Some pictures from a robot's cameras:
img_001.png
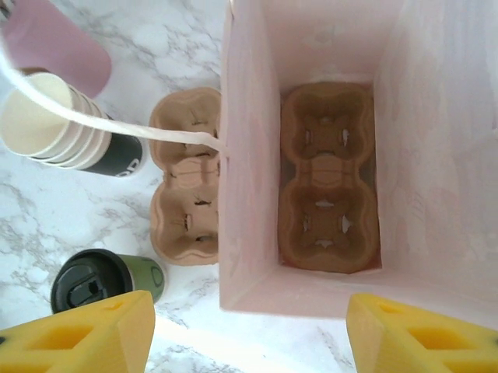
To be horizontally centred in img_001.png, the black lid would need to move right.
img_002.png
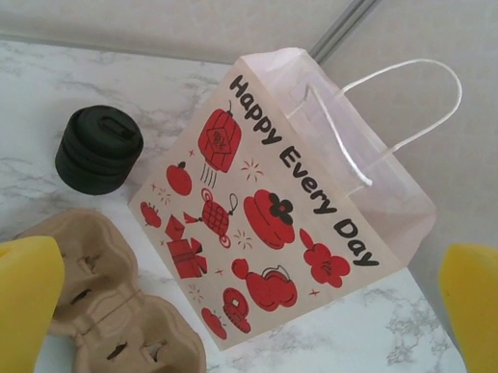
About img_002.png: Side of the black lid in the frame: left.
